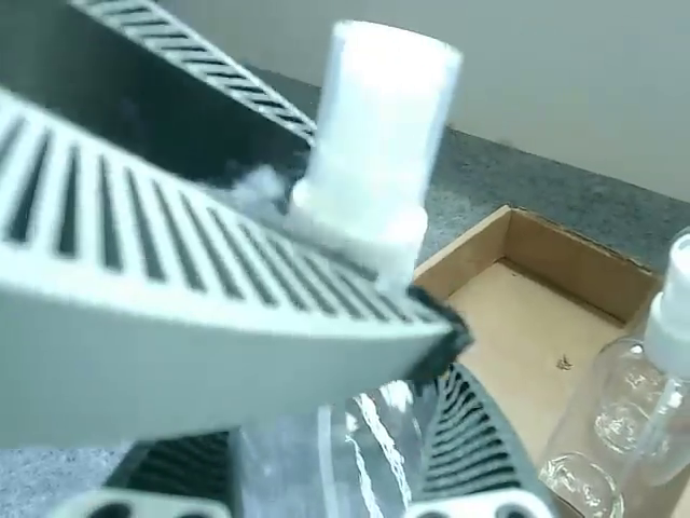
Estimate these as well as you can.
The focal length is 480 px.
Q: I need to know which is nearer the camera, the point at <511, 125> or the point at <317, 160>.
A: The point at <317, 160>.
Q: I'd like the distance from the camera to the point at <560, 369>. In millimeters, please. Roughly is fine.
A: About 271 millimeters.
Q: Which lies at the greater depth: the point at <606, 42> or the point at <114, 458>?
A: The point at <606, 42>.
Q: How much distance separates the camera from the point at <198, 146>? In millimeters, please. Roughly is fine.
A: About 95 millimeters.
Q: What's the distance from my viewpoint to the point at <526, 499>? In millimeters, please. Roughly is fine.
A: About 74 millimeters.
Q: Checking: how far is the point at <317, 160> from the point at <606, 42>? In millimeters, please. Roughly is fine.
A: About 393 millimeters.
